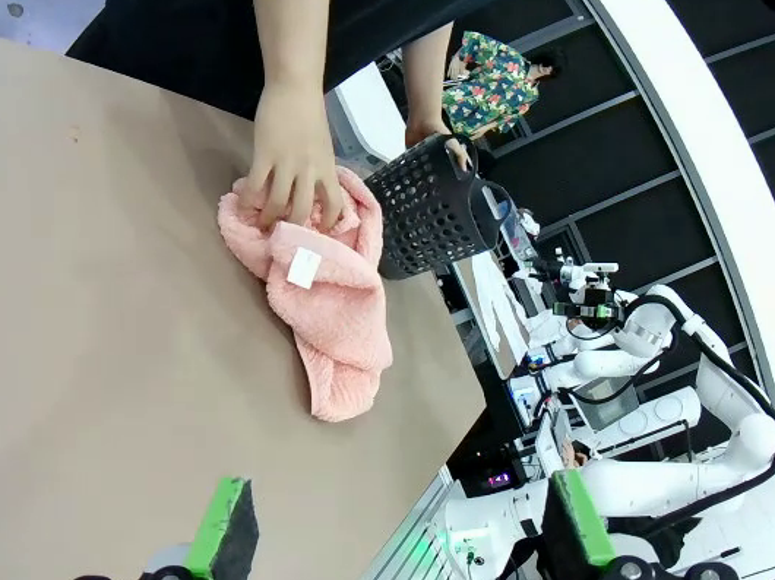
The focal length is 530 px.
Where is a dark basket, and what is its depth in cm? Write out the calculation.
Pixel: (439, 221)
Endpoints: (415, 147), (453, 262)
Apparent span = sqrt((453 - 415)**2 + (262 - 147)**2) = 121 px
Physical span ~ 21.0 cm
Distance = focal length * physical span / apparent span = 530 * 21.0 / 121 = 92.0 cm
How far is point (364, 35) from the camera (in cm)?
63.1
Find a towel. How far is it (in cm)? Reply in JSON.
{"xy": [335, 317], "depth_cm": 60.8}
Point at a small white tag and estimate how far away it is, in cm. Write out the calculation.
Pixel: (306, 262)
Endpoints: (297, 285), (310, 251)
Apparent span = sqrt((310 - 297)**2 + (285 - 251)**2) = 36 px
Physical span ~ 3.8 cm
Distance = focal length * physical span / apparent span = 530 * 3.8 / 36 = 55.9 cm
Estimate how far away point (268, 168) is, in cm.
50.9
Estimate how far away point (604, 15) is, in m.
4.14
